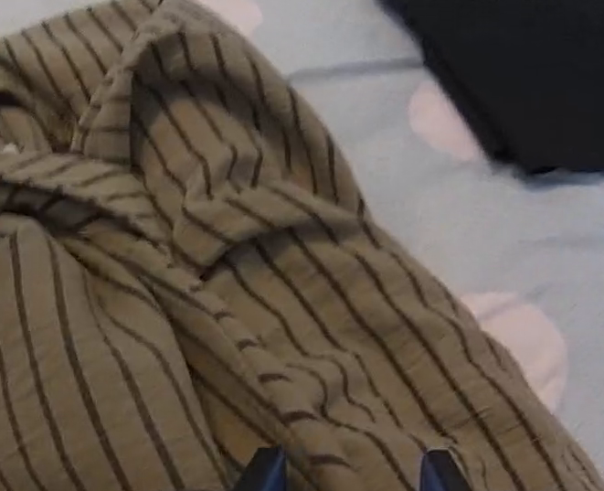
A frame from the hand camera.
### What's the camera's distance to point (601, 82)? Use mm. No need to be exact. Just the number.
332

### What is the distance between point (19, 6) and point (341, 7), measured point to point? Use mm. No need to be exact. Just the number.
204

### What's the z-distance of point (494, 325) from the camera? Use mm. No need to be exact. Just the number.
262

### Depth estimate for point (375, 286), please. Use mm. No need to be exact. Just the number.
210

